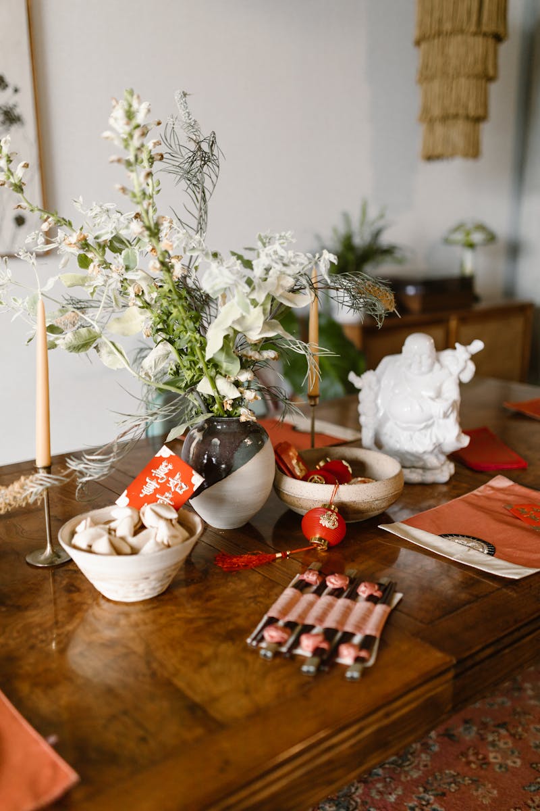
Longest side of the brass candlestick seen at [49, 549] — how long?
a. 0.14 metres
b. 0.25 metres
c. 0.08 metres
=> a. 0.14 metres
Please work out how wide the white laughing buddha statue seen at [417, 405] is.
a. 0.10 metres
b. 0.05 metres
c. 0.17 metres
=> c. 0.17 metres
How wide is the ceramic vase seen at [230, 470] where the fingers would close on it?
a. 0.08 metres
b. 0.12 metres
=> b. 0.12 metres
Work out how long the red tassel seen at [252, 559] is.
a. 0.14 metres
b. 0.21 metres
=> a. 0.14 metres
The cream taper candle seen at [42, 392], length end to end?
a. 0.23 metres
b. 0.05 metres
c. 0.11 metres
=> a. 0.23 metres
For my lab report, what is the width of the red tassel seen at [252, 559]?
a. 0.02 metres
b. 0.04 metres
c. 0.08 metres
=> a. 0.02 metres
